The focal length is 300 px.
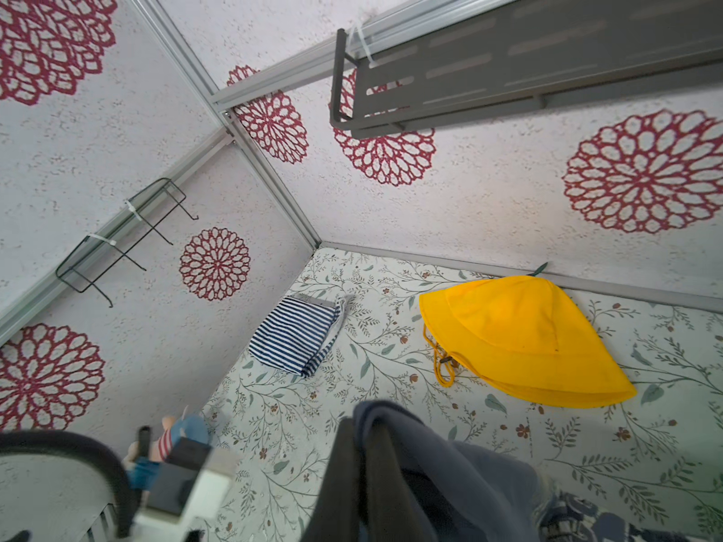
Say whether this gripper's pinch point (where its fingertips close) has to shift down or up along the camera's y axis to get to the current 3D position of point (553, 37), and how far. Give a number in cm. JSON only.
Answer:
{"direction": "up", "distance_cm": 24.5}

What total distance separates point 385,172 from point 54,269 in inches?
23.76

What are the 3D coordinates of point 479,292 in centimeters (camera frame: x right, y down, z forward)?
(21.0, 3.5, 53.5)

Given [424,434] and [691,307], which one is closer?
[424,434]

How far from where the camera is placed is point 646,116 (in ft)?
1.059

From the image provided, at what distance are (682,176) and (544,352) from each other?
0.255 m

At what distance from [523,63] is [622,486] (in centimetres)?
43.4

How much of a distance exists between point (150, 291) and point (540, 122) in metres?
0.762

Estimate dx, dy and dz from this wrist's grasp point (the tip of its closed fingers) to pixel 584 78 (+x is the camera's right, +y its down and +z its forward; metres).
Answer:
(0.187, -0.199, 0.152)

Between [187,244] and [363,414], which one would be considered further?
[187,244]

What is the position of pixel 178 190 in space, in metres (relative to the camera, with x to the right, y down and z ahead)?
(-0.377, -0.156, 0.624)

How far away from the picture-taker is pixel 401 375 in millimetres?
536

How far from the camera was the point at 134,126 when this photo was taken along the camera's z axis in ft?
1.909

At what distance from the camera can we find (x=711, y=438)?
329 millimetres

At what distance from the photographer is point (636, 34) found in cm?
22.9

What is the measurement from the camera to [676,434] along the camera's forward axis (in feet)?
1.125

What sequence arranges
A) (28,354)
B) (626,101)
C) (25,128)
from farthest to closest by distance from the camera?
(28,354), (25,128), (626,101)

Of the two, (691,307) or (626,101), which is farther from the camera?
(691,307)

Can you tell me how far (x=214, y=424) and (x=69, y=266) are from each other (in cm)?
39.3

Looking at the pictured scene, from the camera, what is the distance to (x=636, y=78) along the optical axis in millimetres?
230

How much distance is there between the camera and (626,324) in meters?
0.428

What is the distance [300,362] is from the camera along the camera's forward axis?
2.014 feet

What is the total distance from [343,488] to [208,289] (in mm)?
769

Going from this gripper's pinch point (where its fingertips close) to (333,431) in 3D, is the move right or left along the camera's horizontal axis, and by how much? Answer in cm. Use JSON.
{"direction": "left", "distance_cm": 4.8}

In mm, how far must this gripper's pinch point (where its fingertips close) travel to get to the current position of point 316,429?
505

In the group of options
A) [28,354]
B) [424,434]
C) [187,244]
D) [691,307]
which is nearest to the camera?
[424,434]

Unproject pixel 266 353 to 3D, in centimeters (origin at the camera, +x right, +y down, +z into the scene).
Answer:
(-20.7, 16.8, 66.6)
